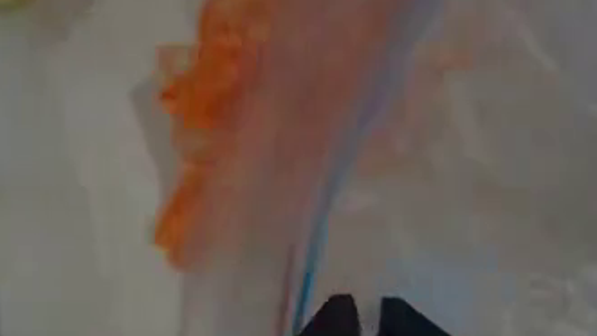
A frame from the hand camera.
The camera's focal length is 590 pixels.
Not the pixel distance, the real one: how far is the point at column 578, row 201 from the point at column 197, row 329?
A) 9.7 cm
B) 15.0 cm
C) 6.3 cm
B
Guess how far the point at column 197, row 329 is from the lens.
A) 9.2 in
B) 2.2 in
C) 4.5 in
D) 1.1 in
A
